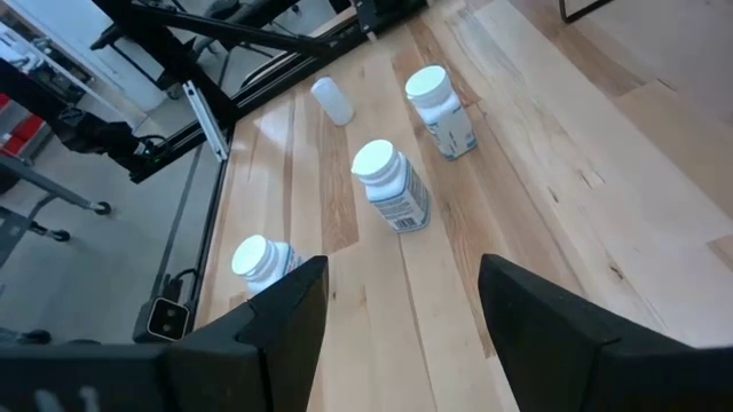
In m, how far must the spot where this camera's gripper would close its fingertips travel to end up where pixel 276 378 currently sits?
0.053

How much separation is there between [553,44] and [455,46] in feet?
0.443

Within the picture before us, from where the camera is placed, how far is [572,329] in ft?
0.210

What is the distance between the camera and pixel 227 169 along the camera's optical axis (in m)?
0.642

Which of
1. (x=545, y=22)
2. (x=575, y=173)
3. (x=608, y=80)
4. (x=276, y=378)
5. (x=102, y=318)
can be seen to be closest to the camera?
(x=276, y=378)

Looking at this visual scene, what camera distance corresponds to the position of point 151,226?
270.2 centimetres

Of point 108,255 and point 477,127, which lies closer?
point 477,127

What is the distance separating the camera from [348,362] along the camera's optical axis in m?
0.316

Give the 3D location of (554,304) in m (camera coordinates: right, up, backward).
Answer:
(0.036, -0.019, -0.072)

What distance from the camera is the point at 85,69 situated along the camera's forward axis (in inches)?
141.97

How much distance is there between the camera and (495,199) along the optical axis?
33.4cm

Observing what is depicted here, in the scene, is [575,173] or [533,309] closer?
[533,309]

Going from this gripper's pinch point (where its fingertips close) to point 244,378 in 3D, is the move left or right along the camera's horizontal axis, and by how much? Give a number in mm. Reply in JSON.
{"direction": "left", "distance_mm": 28}

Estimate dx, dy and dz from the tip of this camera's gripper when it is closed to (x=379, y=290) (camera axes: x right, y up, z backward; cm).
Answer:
(-0.1, -5.5, -23.3)

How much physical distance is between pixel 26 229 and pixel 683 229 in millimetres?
4399

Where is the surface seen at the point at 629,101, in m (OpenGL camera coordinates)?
(0.227, 0.095, -0.321)

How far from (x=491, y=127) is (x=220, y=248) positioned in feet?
1.258

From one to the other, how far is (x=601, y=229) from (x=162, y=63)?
27.34 inches

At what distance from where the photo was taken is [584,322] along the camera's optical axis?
0.065 metres

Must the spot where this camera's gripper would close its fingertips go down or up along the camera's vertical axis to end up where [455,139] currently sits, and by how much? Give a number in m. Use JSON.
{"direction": "up", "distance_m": 0.089}

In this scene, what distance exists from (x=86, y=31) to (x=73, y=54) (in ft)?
0.839

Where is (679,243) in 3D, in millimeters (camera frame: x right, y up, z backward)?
(205, -22, -243)

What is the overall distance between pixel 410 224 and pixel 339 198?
0.121m

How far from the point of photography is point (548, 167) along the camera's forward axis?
1.069 ft

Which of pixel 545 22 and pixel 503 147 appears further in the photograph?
pixel 545 22

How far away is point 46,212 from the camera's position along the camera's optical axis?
13.091ft

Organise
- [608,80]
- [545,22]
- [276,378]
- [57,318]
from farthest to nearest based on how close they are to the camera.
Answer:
[57,318] → [545,22] → [608,80] → [276,378]
